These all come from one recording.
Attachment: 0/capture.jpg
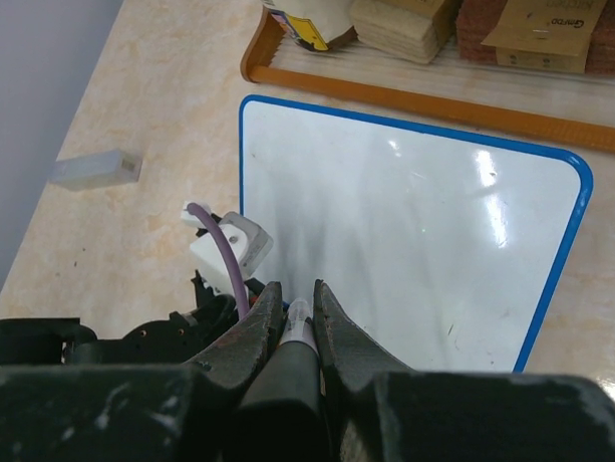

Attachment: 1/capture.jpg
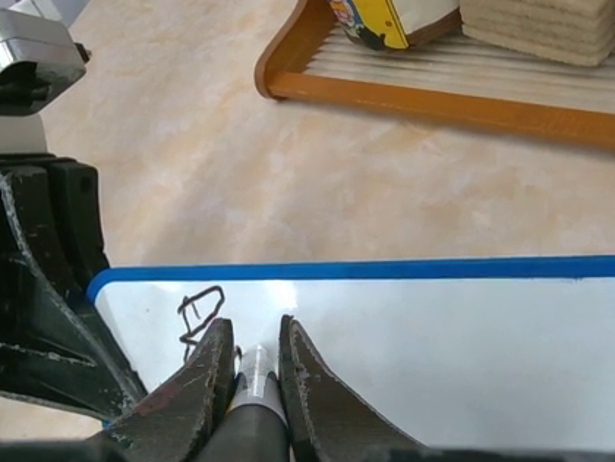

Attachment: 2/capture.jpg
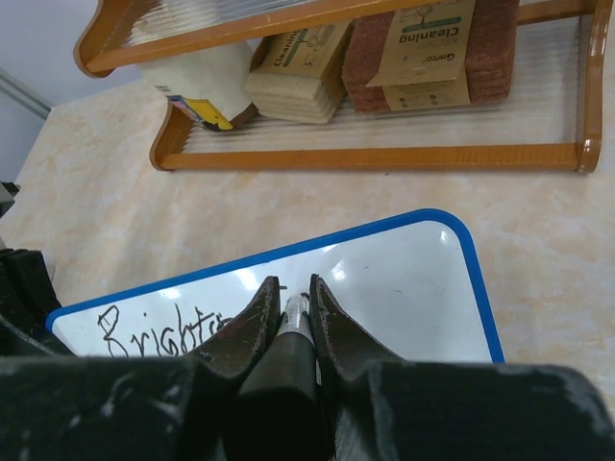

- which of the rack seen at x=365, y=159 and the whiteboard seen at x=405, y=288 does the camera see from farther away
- The rack
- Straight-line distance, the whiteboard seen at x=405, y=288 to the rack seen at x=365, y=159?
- 20.7 centimetres
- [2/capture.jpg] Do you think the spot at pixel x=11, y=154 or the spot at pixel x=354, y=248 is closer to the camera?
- The spot at pixel x=354, y=248
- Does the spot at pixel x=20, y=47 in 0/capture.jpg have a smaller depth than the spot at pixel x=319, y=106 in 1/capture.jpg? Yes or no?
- No
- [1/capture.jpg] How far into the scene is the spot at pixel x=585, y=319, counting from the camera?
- 16.2 centimetres
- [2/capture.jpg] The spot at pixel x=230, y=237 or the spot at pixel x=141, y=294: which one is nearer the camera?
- The spot at pixel x=141, y=294
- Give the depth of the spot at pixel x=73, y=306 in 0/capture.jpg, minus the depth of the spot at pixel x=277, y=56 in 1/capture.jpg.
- 13.6 centimetres
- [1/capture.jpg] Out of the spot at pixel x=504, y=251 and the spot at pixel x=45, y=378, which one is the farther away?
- The spot at pixel x=504, y=251
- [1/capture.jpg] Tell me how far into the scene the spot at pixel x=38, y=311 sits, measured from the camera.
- 24.1 centimetres
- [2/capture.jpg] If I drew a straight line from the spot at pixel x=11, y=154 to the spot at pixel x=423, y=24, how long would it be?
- 82.9 centimetres
